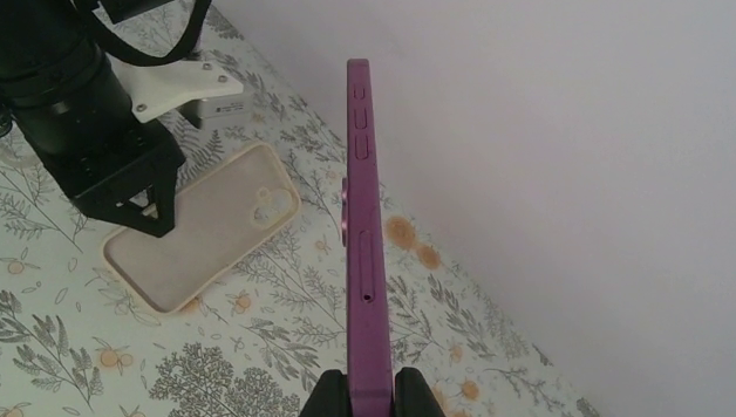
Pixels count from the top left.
<question>which is nearer, the surface at (175,88) or the surface at (411,25)</question>
<answer>surface at (175,88)</answer>
<question>Quick one: depth of the surface at (649,94)? (in mm)</question>
<answer>376</answer>
<question>What's the z-distance of the surface at (341,111) from the camera? (in mm)</question>
<answer>550</answer>
<question>Compute the depth of the surface at (658,411) in camera coordinates. (in mm)</question>
<answer>515</answer>
<question>Range to the surface at (416,113)? (in mm)</question>
<answer>499</answer>
<question>Estimate the distance between the camera and the surface at (376,288). (in mm)</question>
<answer>97</answer>
